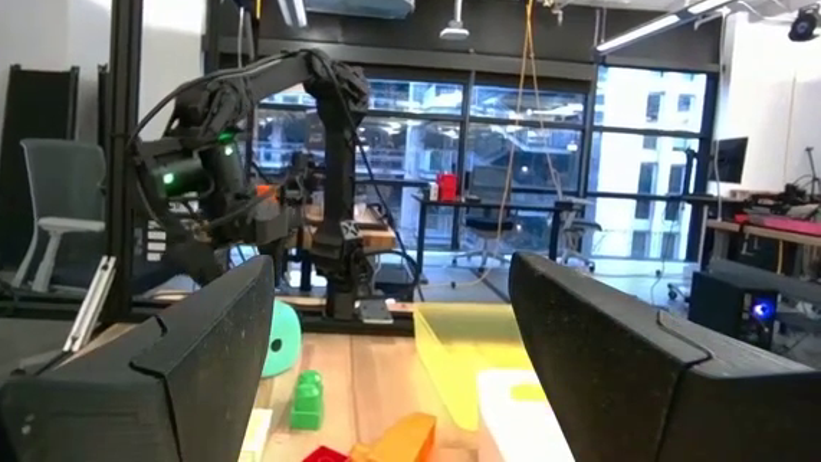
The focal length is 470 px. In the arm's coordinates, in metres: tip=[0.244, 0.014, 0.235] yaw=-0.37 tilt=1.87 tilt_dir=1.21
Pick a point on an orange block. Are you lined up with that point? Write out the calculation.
Orange block: pixel (413, 435)
Spot straight below the gripper: below the picture
Offset right in the picture ≈ 0.047 m
Offset up in the picture ≈ 0.316 m
Picture right, in the arm's axes = (cos(yaw), sin(yaw)) = (cos(-0.37), sin(-0.37)) = (0.932, -0.362)
Picture up, in the arm's axes = (-sin(yaw), cos(yaw)) = (0.362, 0.932)
Move = offset right × picture right + offset up × picture up = 0.047 × (0.932, -0.362) + 0.316 × (0.362, 0.932) = (0.158, 0.277) m
Target = tip + move = (0.244, 0.014) + (0.158, 0.277) = (0.402, 0.291) m
Distance to move = √(0.158² + 0.277²) = 0.319 m
Lined up (within 0.02 m)? 0.319 ≥ 0.02, so no
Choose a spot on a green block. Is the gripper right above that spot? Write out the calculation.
Green block: pixel (308, 395)
Spot straight below the gripper: below the picture
Offset right in the picture ≈ -0.058 m
Offset up in the picture ≈ 0.372 m
Picture right, in the arm's axes = (cos(yaw), sin(yaw)) = (cos(-0.37), sin(-0.37)) = (0.932, -0.362)
Picture up, in the arm's axes = (-sin(yaw), cos(yaw)) = (0.362, 0.932)
Move = offset right × picture right + offset up × picture up = -0.058 × (0.932, -0.362) + 0.372 × (0.362, 0.932) = (0.081, 0.368) m
Target = tip + move = (0.244, 0.014) + (0.081, 0.368) = (0.325, 0.382) m
Distance to move = √(0.081² + 0.368²) = 0.377 m
Lined up (within 0.02 m)? 0.377 ≥ 0.02, so no
